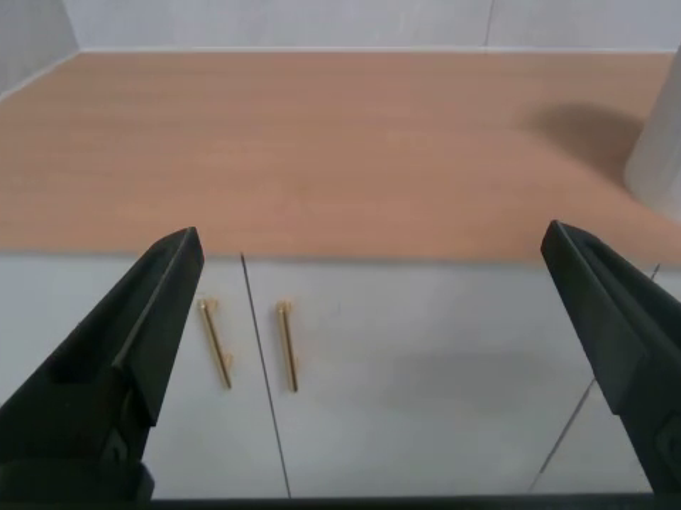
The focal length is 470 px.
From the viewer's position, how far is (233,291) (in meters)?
0.474

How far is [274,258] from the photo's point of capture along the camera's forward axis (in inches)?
17.19

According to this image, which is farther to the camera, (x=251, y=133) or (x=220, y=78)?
(x=220, y=78)

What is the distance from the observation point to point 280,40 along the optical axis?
0.891 meters

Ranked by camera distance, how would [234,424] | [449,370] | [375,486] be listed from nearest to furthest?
[449,370] → [234,424] → [375,486]

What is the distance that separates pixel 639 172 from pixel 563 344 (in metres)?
0.200

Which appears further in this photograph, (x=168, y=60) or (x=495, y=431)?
(x=168, y=60)

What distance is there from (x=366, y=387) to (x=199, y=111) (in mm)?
451

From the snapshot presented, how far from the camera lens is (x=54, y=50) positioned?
2.671ft

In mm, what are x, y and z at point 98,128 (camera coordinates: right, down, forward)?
(-327, -171, 615)

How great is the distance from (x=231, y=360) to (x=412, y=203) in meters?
0.296

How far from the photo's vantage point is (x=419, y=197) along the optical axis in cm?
46.9

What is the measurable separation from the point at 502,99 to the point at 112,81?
637 mm

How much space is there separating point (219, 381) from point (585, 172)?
1.693 ft

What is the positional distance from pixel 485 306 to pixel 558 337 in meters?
0.103

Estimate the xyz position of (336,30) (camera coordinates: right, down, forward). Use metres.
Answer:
(-0.008, -0.427, 0.874)

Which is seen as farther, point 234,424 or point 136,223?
point 234,424

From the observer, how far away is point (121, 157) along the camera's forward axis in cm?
54.6

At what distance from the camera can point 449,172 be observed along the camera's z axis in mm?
513

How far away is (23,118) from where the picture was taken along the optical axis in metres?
0.649

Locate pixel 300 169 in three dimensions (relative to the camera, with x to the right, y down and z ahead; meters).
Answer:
(-0.046, -0.096, 0.517)

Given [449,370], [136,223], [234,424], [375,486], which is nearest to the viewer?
[136,223]

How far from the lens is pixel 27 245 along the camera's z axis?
16.68 inches
